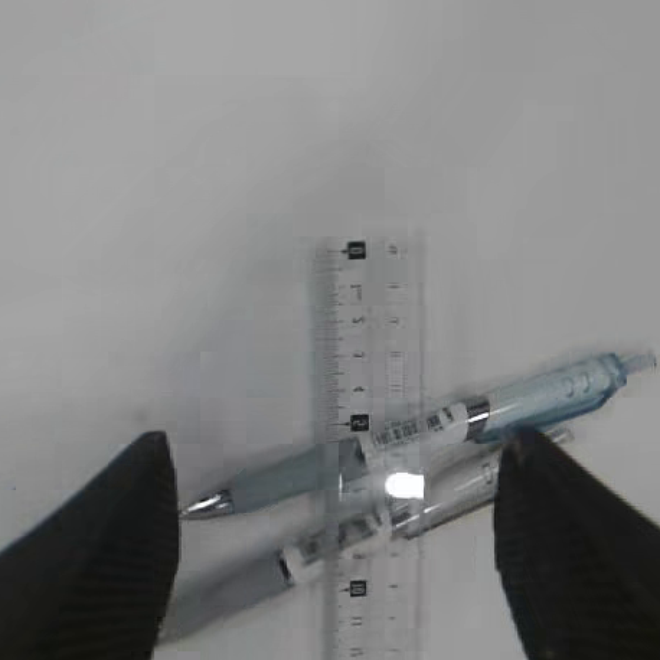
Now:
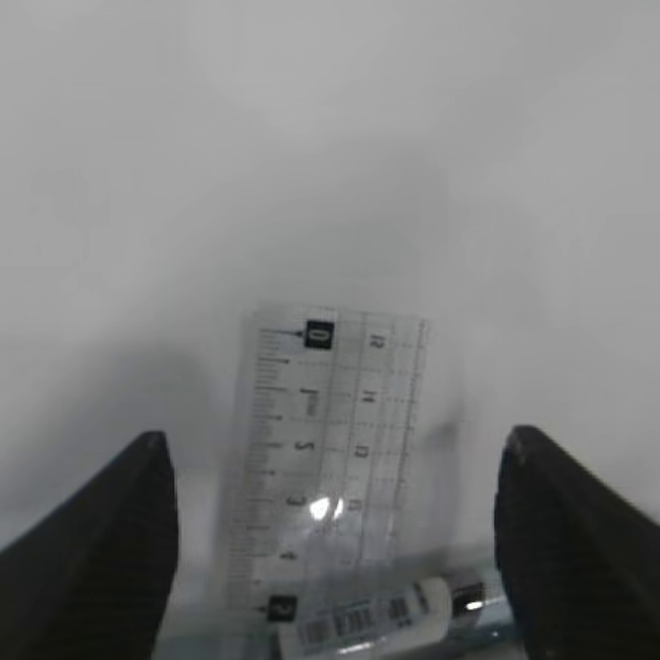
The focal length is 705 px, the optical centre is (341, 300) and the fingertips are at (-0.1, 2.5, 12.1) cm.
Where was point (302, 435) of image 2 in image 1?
[356, 313]
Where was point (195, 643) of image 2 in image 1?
[308, 456]
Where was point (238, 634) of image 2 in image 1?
[334, 441]
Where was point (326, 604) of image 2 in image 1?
[387, 420]
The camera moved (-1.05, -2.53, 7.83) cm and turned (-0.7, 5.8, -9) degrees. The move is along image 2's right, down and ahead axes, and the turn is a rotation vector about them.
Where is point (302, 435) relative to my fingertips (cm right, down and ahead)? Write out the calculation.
Same point in image 1: (356, 313)
Lens distortion: small
Without the rotation = (356, 313) rotated by (0.7, -5.8, 9) degrees = (283, 301)
Parallax in y = 301 - 435 = -134 px
Pixels from centre = 301 - 300 = 1 px
Depth = (focal length * move down - pixels from centre * move ahead) / parallax = (705 * (-2.53) - 1 * 7.83) / (-134) = (-1783.65 - 7.83) / (-134) = -1791.48 / (-134) = 13.4 cm
Right of the camera = (x - centre x) * depth / focal length = (302 - 341) * 13.4 / 705 = -0.7 cm
Down from the camera = (y - centre y) * depth / focal length = (435 - 300) * 13.4 / 705 = 2.6 cm
From the fingertips = (right, down, depth) - fingertips = (-0.7, 2.6, 13.4) - (-0.1, 2.5, 12.1) = (-0.6, 0.1, 1.3) cm
Would the fingertips close on that exact spot? maybe
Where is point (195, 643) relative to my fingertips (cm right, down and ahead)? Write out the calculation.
Same point in image 1: (308, 456)
Lens distortion: small
Without the rotation = (308, 456) rotated by (0.7, -5.8, 9) degrees = (213, 436)
Parallax in y = 436 - 643 = -207 px
Pixels from centre = 436 - 300 = 136 px
Depth = (focal length * move down - pixels from centre * move ahead) / parallax = (705 * (-2.53) - 136 * 7.83) / (-207) = (-1783.65 - 1064.88) / (-207) = -2848.53 / (-207) = 13.8 cm
Right of the camera = (x - centre x) * depth / focal length = (195 - 341) * 13.8 / 705 = -2.9 cm
Down from the camera = (y - centre y) * depth / focal length = (643 - 300) * 13.8 / 705 = 6.7 cm
From the fingertips = (right, down, depth) - fingertips = (-2.9, 6.7, 13.8) - (-0.1, 2.5, 12.1) = (-2.8, 4.2, 1.7) cm
Would the fingertips close on that exact spot? no
